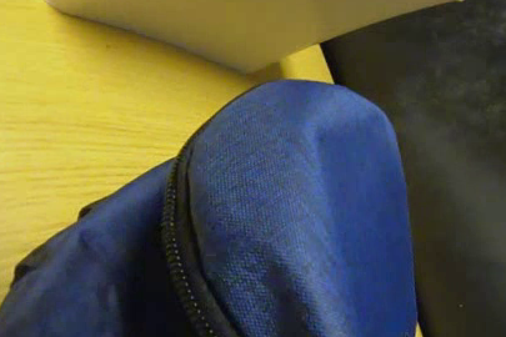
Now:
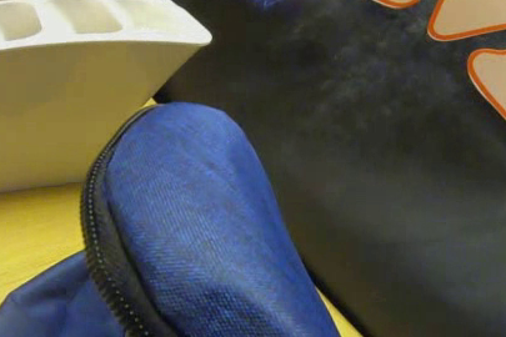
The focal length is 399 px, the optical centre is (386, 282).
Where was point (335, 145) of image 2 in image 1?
[493, 151]
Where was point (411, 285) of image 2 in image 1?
[498, 310]
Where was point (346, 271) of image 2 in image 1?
[442, 274]
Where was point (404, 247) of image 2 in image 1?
out of view
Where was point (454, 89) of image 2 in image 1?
out of view
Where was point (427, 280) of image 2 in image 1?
out of view
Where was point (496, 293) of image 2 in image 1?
out of view
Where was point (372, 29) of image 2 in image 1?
out of view
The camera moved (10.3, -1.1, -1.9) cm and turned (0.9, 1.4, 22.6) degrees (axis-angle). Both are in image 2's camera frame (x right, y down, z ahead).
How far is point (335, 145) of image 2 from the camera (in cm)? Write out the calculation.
Match in image 1: (493, 151)
Lens distortion: too large to triangulate
Depth ≈ 46.3 cm
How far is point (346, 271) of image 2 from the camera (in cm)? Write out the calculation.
Match in image 1: (442, 274)
Lens distortion: small
Corrected for the turn = (442, 274) rotated by (-0.9, -1.4, -22.6) degrees = (426, 261)
Parallax in x = 426 - 346 = 80 px
Pixels from centre = 426 - 386 = 40 px
Depth = (focal length · move right - pixels from centre · move ahead) / parallax = (399 · 10.3 - 40 · (-1.9)) / 80 = (4109.7 - (-76)) / 80 = 4185.7 / 80 = 52.3 cm
